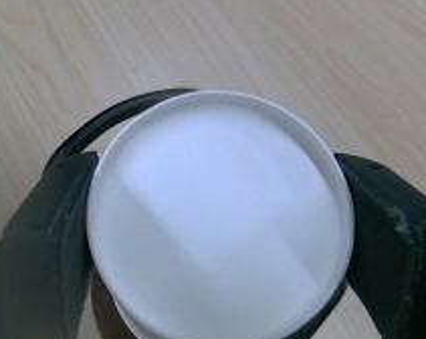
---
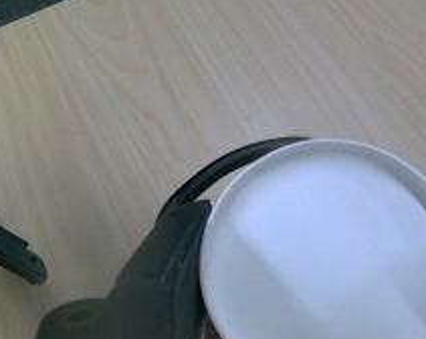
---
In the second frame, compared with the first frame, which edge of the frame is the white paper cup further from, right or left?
left
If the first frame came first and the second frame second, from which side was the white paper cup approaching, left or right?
left
